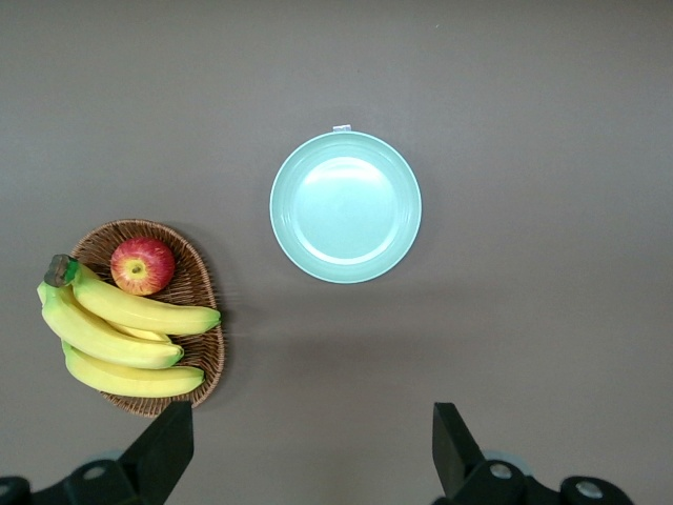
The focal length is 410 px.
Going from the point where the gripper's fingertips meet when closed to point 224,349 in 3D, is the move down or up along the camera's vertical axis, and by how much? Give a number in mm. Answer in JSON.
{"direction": "down", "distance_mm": 70}

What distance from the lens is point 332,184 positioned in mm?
541

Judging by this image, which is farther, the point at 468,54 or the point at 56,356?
the point at 56,356

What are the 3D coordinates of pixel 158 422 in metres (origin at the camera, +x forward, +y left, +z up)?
(0.130, 0.058, -0.053)

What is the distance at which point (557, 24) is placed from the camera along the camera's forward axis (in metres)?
0.513

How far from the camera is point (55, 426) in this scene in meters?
0.607

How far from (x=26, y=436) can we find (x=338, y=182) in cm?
60.1

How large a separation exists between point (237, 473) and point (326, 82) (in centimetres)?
57.5

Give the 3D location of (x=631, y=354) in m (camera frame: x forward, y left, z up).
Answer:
(0.566, -0.409, -0.136)

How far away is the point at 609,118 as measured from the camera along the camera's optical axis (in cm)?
52.6

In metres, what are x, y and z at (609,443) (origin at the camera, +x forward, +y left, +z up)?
(0.583, -0.389, -0.269)

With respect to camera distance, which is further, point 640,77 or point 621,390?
point 621,390

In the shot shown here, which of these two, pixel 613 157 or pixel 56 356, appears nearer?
pixel 613 157

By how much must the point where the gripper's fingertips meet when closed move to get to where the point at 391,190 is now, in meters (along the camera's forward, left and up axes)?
(0.375, -0.079, 0.150)

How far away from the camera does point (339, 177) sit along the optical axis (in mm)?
540

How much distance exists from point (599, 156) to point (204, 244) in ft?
1.783

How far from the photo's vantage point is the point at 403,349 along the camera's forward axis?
1.884ft

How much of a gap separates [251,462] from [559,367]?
1.536 ft

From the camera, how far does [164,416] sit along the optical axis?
135 millimetres

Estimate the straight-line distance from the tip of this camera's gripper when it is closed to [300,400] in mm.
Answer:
451

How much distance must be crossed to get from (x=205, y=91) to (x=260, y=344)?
1.157ft

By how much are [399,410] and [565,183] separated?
1.272ft

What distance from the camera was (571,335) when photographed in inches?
22.25

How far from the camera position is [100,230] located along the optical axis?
0.531 m

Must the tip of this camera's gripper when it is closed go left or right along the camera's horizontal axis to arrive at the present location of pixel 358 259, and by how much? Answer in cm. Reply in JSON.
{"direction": "right", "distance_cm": 3.5}
